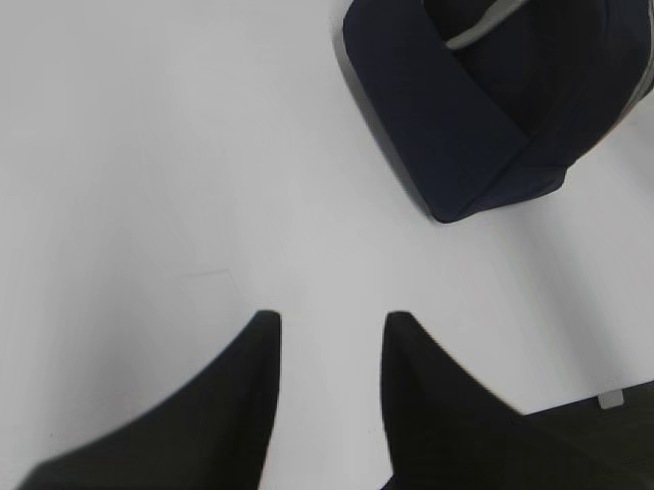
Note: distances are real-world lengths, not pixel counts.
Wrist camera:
est. distance the point at (x=64, y=341) to the point at (x=155, y=431): 35.4 cm
closer: the point at (x=77, y=440) or the point at (x=648, y=254): The point at (x=77, y=440)
dist the point at (x=648, y=254) to the point at (x=485, y=235): 14.7 cm
